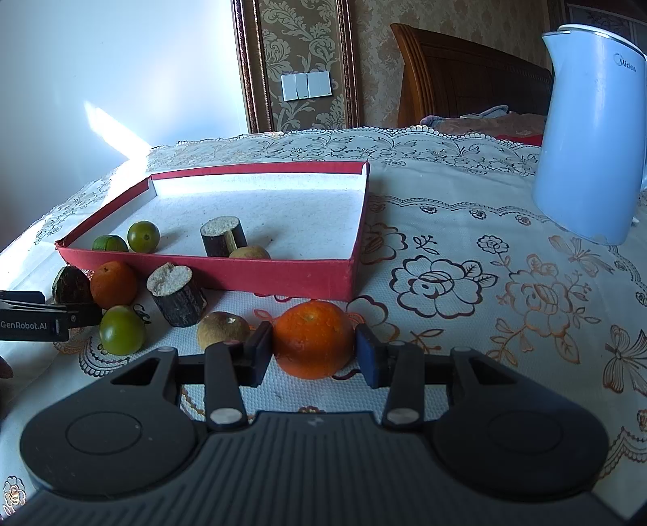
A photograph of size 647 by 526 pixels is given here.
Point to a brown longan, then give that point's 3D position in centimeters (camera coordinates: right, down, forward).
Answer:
[223,330], at (-5.1, 4.1, 15.9)

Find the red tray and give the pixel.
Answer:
[283,277]

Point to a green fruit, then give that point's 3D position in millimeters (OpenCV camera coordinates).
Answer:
(122, 330), at (-122, 47, 160)

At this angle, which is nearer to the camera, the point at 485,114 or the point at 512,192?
the point at 512,192

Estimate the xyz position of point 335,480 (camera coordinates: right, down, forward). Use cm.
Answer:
(0.3, 3.7, 4.0)

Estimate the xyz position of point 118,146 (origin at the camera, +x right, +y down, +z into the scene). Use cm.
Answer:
(-63.1, -35.4, 77.3)

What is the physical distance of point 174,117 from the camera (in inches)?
32.01

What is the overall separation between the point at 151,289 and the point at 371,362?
15.1 centimetres

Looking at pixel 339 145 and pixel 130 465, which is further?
pixel 339 145

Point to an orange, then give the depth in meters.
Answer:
(313, 339), 0.126 meters

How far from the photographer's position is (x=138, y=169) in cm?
58.4

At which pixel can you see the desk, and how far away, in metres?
(485, 316), 0.169 metres

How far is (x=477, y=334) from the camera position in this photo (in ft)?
0.522

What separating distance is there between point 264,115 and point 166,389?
946 mm

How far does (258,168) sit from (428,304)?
260 mm

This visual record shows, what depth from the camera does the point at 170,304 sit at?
17.9cm

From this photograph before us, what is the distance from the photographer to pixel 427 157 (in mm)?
424

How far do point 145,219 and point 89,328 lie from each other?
190mm

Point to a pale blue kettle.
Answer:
(590, 138)

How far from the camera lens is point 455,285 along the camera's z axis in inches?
7.71

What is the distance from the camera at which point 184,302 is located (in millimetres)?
184

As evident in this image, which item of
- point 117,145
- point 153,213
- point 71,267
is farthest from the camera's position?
point 117,145

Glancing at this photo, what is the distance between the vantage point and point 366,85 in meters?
1.027
